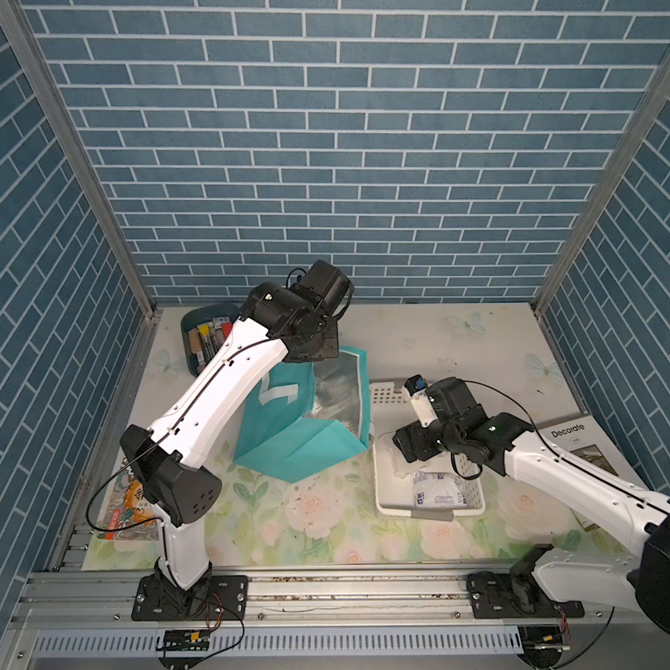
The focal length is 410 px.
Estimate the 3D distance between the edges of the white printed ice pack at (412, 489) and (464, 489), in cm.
10.5
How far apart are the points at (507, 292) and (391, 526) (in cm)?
78.9
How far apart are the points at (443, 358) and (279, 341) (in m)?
0.721
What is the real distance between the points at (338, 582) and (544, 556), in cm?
36.9
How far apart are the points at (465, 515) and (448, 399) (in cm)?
32.0
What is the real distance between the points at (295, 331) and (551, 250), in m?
0.938
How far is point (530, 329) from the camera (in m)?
1.203
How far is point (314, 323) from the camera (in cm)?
54.1
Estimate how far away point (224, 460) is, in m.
0.925
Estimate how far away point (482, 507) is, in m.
0.782
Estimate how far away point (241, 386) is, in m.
0.486
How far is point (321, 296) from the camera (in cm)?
57.0
